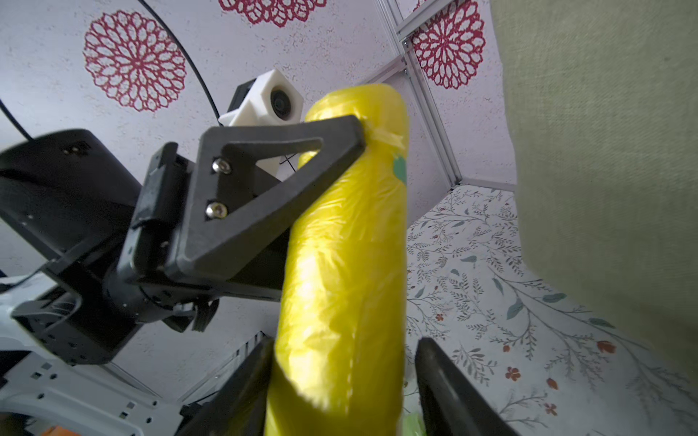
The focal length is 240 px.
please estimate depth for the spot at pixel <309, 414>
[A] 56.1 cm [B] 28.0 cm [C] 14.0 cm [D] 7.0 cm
D

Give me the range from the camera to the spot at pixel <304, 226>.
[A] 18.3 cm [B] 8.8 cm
B

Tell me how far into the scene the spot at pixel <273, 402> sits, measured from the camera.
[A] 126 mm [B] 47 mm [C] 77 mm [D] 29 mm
C

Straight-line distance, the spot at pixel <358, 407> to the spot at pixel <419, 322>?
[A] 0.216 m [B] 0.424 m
B

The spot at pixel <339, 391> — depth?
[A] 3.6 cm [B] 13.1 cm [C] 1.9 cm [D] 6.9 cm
D

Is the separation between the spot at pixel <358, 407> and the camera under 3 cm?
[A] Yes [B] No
B

